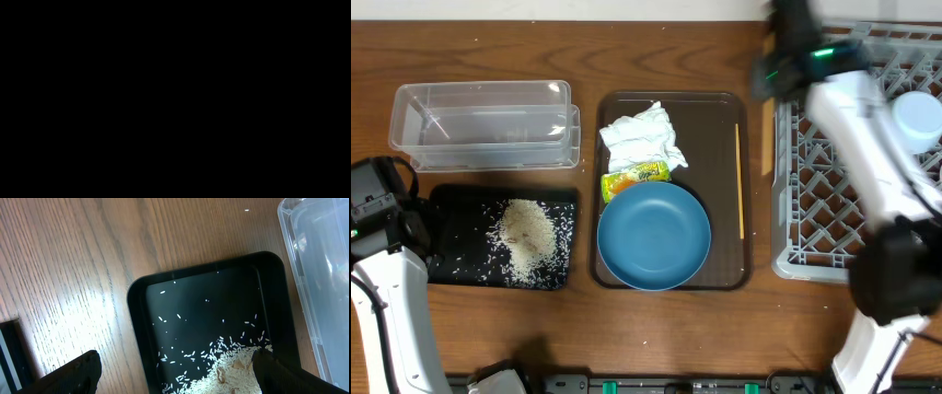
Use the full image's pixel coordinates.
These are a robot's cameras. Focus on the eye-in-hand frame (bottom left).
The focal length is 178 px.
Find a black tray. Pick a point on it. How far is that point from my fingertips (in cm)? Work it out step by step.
Where the fingertips would meet: at (174, 359), depth ~ 9.5 cm
Black tray: at (142, 307), depth ~ 23.0 cm
Ahead = object depth - fingertip depth = 23.0 - 9.5 = 13.5 cm
Right of the fingertips ~ -4.3 cm
Down from the fingertips ~ -1.9 cm
Distance = sqrt(ahead**2 + right**2 + down**2) = sqrt(13.5**2 + (-4.3)**2 + (-1.9)**2) = 14.3 cm
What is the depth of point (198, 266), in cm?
20.8
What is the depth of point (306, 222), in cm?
23.8
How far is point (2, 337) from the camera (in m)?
0.204
